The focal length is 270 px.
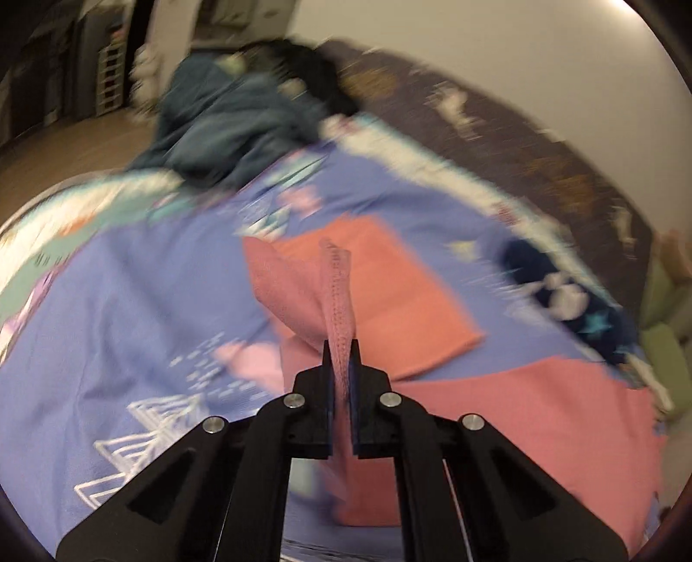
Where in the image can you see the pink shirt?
(540, 414)

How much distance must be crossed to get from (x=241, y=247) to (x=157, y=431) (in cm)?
27.3

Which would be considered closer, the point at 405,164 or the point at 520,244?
the point at 520,244

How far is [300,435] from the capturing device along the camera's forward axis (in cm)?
6.2

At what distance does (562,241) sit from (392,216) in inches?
26.20

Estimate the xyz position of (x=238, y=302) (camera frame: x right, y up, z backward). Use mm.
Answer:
(-123, -25, -296)

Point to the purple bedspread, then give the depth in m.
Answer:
(129,302), 0.225 m

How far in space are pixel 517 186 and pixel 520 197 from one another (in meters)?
0.06

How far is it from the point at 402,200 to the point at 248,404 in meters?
0.47

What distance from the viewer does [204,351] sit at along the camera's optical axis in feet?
0.77

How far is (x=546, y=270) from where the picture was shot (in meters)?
0.37

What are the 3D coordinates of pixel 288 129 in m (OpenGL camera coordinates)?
(-0.121, 0.332, -0.510)

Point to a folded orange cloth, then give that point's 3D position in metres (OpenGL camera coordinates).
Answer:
(403, 294), at (0.069, -0.015, -0.303)

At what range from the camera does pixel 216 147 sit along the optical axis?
0.43 m

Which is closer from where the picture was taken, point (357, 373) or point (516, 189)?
point (357, 373)

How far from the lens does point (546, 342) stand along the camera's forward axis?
0.26m

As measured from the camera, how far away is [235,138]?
0.44 meters

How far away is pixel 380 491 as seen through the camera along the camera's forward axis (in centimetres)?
11.3

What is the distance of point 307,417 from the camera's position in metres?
0.07

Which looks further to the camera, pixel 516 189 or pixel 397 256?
pixel 516 189
